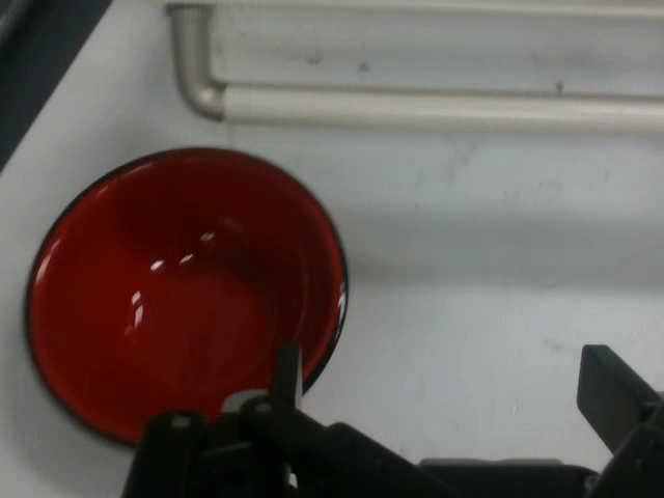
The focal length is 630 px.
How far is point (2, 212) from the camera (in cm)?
38.4
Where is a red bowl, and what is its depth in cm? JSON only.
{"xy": [187, 297], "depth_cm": 36.1}
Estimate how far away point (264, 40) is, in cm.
43.4
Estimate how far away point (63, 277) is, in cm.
31.5
